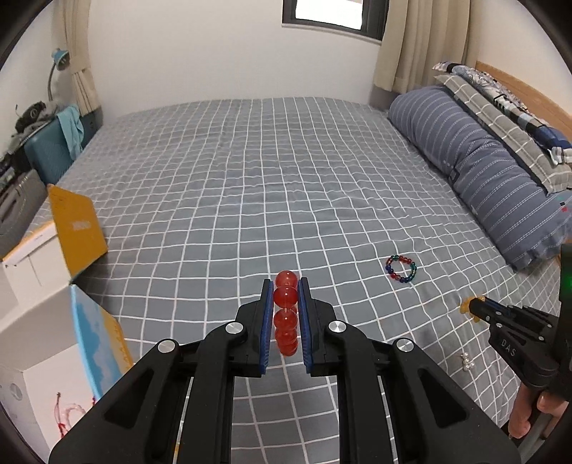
### Which of the two, the point at (x=461, y=218) or the point at (x=319, y=79), is further from the camera? Reply in plain English.
Between the point at (x=461, y=218) and the point at (x=319, y=79), the more distant from the lens is the point at (x=319, y=79).

### Work out how far the point at (x=445, y=275) is from the camera's viewpoint. Answer in millimeters. Reply in plain English.
The point at (x=445, y=275) appears at a camera distance of 343 mm.

### Tell me the distance from the camera to the point at (x=276, y=187). Answer in millimeters. Reply in plain English.
Relative to the camera, the point at (x=276, y=187) sits at a depth of 513 mm.

### How far off is the point at (x=219, y=74) from whoever took this picture, in millimeters? Reply in plain English.
Relative to the camera, the point at (x=219, y=74) sits at a depth of 777 mm.

### I'd like the distance from the camera to the point at (x=283, y=152). Answer in millimeters. Reply in plain English.
The point at (x=283, y=152) lies at roughly 636 mm from the camera.

### distance from camera to the point at (x=399, y=256), in millimeters? Reply in plain English.
The camera sees the point at (x=399, y=256) at a depth of 376 mm.

